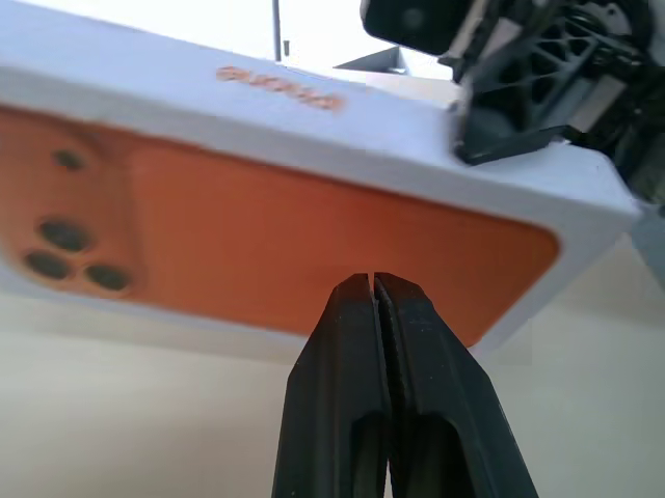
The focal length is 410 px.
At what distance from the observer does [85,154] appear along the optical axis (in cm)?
9.8

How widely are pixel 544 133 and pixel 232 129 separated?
7.2cm

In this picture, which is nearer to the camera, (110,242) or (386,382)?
(386,382)

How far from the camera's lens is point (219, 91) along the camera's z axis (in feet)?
0.298

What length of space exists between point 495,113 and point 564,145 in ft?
0.085

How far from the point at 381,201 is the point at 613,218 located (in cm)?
5.7

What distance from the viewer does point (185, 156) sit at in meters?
0.096

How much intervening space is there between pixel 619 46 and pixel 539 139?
0.051 m

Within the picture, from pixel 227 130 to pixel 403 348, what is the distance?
60 millimetres

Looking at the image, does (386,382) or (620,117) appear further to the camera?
(620,117)

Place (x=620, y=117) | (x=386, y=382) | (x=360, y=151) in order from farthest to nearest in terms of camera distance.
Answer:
(x=620, y=117) → (x=360, y=151) → (x=386, y=382)

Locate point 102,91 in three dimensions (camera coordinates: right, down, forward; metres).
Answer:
(-0.049, -0.034, 0.086)

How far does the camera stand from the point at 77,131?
9.4 centimetres

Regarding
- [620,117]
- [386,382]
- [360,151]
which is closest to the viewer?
[386,382]

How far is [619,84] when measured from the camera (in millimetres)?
118

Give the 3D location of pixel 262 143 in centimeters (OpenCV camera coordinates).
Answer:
(-1.6, -2.4, 9.2)

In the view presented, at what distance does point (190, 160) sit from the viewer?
0.097m

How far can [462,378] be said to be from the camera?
6.2 centimetres

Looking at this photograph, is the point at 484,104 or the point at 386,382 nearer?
the point at 386,382

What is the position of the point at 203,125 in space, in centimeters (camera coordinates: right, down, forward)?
(-2.9, -2.8, 9.0)

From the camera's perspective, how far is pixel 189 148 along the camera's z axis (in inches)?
3.74

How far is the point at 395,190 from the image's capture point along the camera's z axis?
0.318ft
